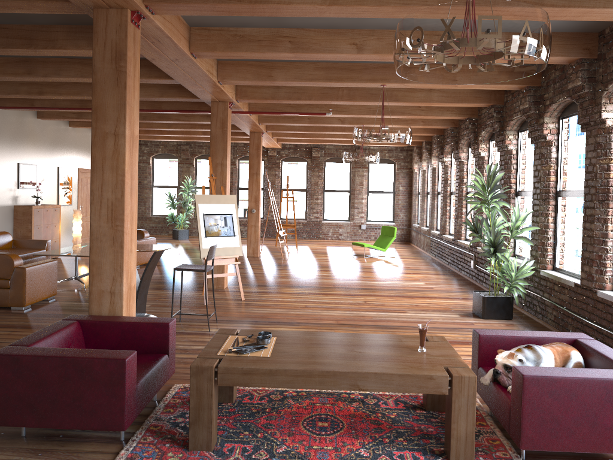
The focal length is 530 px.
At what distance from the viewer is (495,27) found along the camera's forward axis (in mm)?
2456

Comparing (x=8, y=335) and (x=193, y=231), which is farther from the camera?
(x=193, y=231)

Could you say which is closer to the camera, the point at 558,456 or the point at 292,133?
the point at 558,456

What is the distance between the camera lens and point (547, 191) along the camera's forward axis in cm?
700

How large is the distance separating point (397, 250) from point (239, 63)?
9616mm

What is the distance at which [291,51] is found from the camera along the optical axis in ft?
18.7

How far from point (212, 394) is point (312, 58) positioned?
12.8 ft

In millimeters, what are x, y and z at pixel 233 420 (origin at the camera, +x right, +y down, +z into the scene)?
(-511, 1507, 3725)

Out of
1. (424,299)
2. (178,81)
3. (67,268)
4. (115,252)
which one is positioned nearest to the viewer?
(115,252)

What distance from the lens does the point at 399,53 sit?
9.09ft

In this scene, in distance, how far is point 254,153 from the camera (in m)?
13.1

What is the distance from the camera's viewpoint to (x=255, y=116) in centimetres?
1118

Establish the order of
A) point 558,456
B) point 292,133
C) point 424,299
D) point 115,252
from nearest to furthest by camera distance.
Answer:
point 558,456 → point 115,252 → point 424,299 → point 292,133

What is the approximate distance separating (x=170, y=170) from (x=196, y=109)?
27.9ft

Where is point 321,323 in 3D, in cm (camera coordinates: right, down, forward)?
(18, 147, 665)

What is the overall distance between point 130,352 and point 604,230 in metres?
4.82

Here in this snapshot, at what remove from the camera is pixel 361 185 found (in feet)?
58.5

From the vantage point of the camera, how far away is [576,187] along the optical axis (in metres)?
6.49

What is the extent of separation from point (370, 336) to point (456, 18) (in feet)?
7.96

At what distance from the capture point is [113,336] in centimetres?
412

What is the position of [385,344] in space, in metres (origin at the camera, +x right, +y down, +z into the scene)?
(0.57, 1.00, 3.82)

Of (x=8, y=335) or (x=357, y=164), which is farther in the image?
(x=357, y=164)

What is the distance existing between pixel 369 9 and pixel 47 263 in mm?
5726
